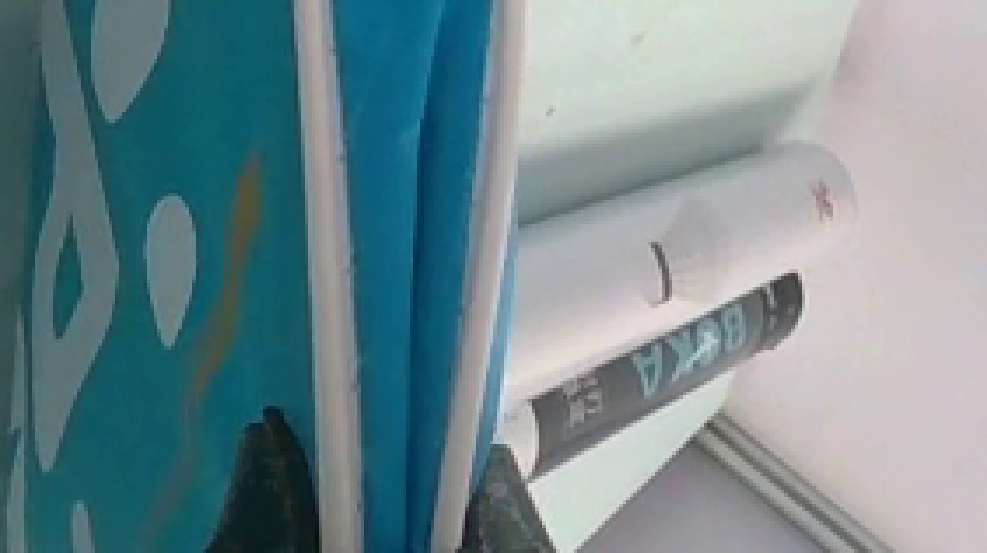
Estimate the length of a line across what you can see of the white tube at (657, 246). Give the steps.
Real size ≈ 5.9 cm
Edges: (634, 196), (691, 316)
Size in pixels = √((691 - 634)² + (316 - 196)²) = 133 px
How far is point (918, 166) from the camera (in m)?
0.77
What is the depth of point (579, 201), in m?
0.61
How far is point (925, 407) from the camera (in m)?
0.91
